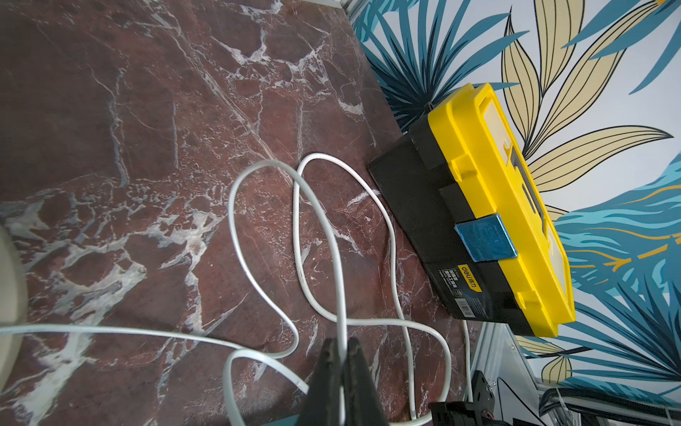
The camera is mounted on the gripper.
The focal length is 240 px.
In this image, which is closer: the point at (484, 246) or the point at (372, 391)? The point at (372, 391).
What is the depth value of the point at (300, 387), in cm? 24.8 centimetres.
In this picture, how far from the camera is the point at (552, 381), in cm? 62.0 centimetres.
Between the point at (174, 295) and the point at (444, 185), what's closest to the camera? The point at (174, 295).
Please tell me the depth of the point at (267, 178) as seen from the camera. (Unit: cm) 28.6 centimetres.
